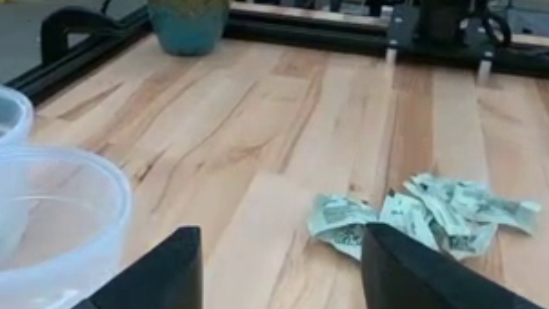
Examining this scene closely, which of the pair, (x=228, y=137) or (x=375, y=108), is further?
(x=375, y=108)

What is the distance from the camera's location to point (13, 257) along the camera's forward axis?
302 millimetres

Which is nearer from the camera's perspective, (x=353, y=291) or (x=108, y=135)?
(x=353, y=291)

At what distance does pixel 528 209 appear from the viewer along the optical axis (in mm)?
437

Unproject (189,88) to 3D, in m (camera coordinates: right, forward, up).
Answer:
(-0.089, 0.608, 0.069)

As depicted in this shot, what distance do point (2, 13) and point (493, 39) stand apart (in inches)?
139.94

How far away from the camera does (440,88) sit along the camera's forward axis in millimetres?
655

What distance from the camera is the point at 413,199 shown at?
411mm

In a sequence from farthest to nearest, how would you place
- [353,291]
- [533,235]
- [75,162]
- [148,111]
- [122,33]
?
1. [122,33]
2. [148,111]
3. [533,235]
4. [353,291]
5. [75,162]

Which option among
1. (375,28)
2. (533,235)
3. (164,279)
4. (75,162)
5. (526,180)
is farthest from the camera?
(375,28)

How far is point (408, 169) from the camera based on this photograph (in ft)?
1.587

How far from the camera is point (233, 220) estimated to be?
40.1cm

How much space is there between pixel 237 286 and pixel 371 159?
0.198 meters

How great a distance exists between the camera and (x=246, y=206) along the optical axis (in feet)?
1.373

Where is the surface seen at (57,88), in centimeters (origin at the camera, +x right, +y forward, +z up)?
(-21.9, 57.8, 6.7)

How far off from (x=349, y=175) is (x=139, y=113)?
8.16 inches

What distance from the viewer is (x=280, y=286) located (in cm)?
34.6

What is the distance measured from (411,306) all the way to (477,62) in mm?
665

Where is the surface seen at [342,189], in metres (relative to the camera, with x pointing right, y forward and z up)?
(0.050, 0.449, -0.027)

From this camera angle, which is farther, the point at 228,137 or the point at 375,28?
the point at 375,28

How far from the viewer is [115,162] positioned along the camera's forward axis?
1.509 feet

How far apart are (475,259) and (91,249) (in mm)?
256

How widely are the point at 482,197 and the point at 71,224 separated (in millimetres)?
291
